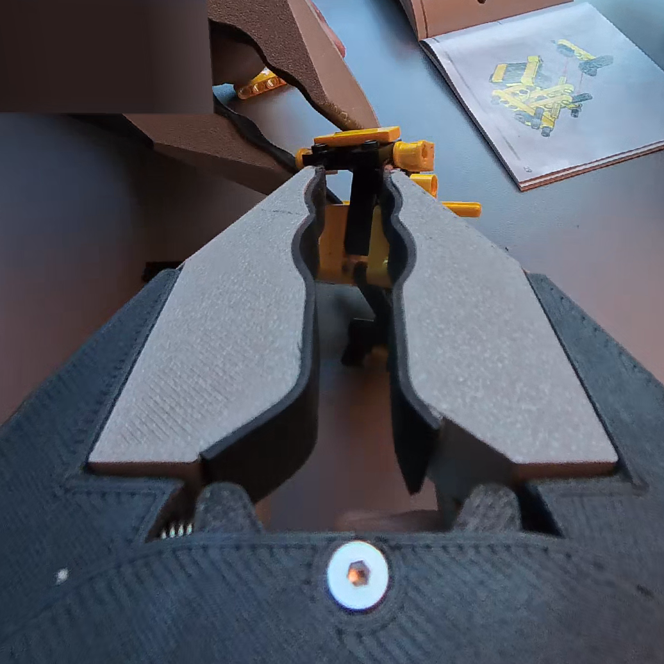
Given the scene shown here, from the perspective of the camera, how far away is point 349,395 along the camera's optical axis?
18.6cm

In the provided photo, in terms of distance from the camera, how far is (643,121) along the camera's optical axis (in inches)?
8.67

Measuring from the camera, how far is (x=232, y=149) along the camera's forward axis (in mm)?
152

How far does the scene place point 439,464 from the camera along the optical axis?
7.6cm

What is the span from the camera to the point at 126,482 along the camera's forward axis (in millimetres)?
68

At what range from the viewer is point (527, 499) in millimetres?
67

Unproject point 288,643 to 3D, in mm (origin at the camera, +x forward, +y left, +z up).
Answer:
(53, 3, -26)

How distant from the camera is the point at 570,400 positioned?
7.4 cm

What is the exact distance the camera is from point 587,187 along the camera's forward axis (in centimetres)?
21.1

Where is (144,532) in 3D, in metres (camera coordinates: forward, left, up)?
(0.064, 0.020, -0.020)

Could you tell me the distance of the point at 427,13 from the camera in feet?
0.841
